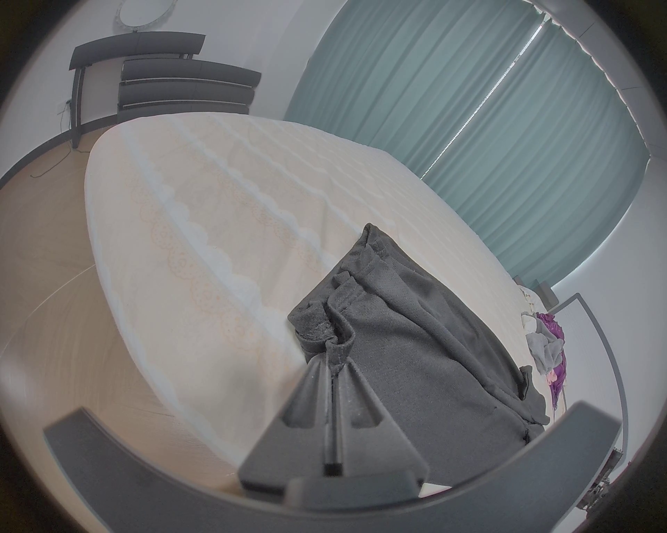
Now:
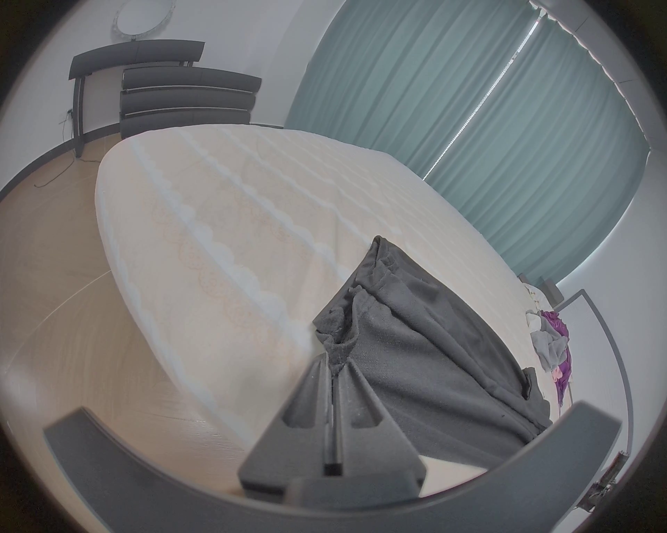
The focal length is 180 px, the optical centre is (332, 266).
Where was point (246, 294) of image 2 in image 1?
[216, 277]
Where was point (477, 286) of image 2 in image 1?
[472, 284]
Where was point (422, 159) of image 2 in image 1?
[420, 159]
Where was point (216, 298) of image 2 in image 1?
[184, 279]
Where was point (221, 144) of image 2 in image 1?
[211, 130]
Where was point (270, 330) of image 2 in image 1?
[239, 317]
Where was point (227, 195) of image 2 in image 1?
[210, 177]
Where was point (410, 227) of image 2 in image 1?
[404, 221]
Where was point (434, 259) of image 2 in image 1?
[429, 253]
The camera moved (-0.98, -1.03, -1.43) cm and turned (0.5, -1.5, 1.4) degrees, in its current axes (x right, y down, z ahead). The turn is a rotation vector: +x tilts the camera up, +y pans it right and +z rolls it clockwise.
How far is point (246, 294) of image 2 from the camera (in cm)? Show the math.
Match in image 1: (216, 277)
Lens distortion: too large to triangulate
Depth by eye ≈ 11.7 cm
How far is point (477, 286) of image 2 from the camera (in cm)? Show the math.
Match in image 1: (472, 284)
Lens distortion: too large to triangulate
Depth by eye ≈ 34.6 cm
